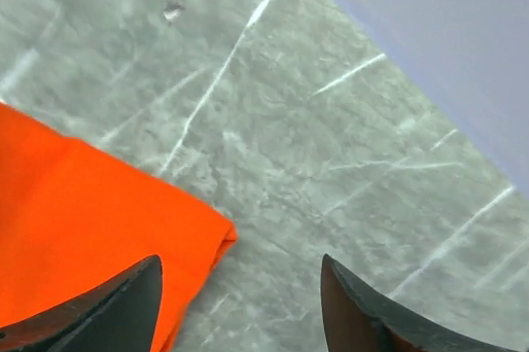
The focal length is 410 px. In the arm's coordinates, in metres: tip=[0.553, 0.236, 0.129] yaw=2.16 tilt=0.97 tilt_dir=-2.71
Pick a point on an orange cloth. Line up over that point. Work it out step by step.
Orange cloth: at (32, 216)
Where the gripper would land: (212, 260)
Error right in the picture ≈ -0.096 m
Error up in the picture ≈ 0.023 m
Picture right, in the arm's axes = (cos(yaw), sin(yaw)) = (cos(2.16), sin(2.16)) = (-0.556, 0.831)
Picture up, in the arm's axes = (-sin(yaw), cos(yaw)) = (-0.831, -0.556)
Move = error right × picture right + error up × picture up = -0.096 × (-0.556, 0.831) + 0.023 × (-0.831, -0.556) = (0.034, -0.093) m
Target = tip + move = (0.553, 0.236) + (0.034, -0.093) = (0.587, 0.143) m
Length of the move = √(0.034² + (-0.093)²) = 0.099 m
Lined up before moving (within 0.02 m)? 0.099 ≥ 0.02, so no
